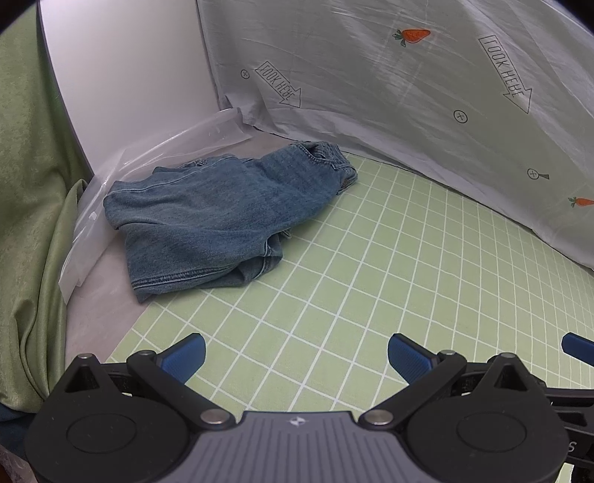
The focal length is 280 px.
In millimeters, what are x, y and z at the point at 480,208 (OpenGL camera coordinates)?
(399, 130, -498)

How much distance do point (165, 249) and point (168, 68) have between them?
43.7cm

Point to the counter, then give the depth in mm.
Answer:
[371, 268], 389 mm

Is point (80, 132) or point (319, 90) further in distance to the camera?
point (319, 90)

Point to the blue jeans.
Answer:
(222, 207)

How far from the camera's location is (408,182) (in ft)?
1.736

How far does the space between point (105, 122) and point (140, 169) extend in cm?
13.1

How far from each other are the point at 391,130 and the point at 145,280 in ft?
1.828

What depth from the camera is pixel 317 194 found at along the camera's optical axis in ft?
1.495

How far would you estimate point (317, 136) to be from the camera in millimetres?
603

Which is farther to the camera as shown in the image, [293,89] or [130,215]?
[293,89]

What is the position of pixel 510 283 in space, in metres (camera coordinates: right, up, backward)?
(0.375, -0.026, -0.380)

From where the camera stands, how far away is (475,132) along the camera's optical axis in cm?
42.4

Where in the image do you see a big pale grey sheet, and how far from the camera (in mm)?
(390,93), 462 mm

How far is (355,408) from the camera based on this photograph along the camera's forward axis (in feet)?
0.893

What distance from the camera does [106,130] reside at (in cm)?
39.4

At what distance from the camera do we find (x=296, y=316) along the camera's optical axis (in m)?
0.341

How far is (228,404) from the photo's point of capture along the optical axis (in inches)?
10.57

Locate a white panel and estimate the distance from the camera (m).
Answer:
(123, 74), 0.360 m

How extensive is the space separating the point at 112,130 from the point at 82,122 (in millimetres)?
76

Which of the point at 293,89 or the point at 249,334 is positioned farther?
the point at 293,89
